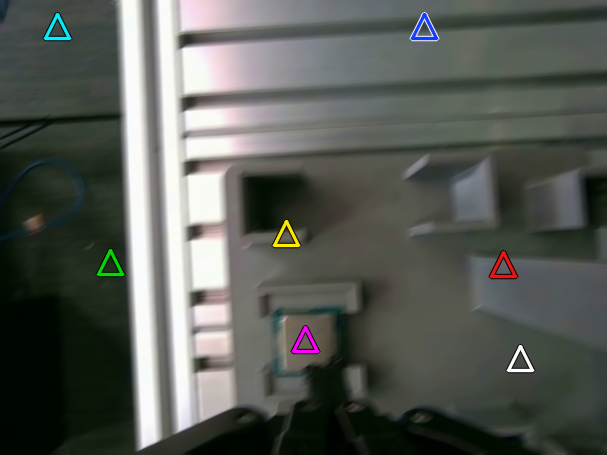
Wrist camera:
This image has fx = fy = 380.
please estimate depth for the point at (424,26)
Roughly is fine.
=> Relative to the camera, the point at (424,26) sits at a depth of 9 in.
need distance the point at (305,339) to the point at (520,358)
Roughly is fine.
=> The real-world distance between the point at (305,339) and the point at (520,358) is approximately 5 in.
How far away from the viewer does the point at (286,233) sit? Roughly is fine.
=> As far as I can tell, the point at (286,233) is 7 in from the camera.
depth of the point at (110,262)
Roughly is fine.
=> In this image, the depth of the point at (110,262) is roughly 43 in.
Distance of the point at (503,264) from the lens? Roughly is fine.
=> The z-distance from the camera to the point at (503,264) is 7 in.
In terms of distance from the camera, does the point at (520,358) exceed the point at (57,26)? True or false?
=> false
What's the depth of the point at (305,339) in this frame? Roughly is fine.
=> The depth of the point at (305,339) is 8 in.
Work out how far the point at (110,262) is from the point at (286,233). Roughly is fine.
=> The point at (286,233) lies at a distance from the point at (110,262) of about 42 in.
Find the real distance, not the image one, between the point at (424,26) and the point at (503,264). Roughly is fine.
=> The segment joining the point at (424,26) and the point at (503,264) has a length of 6 in.
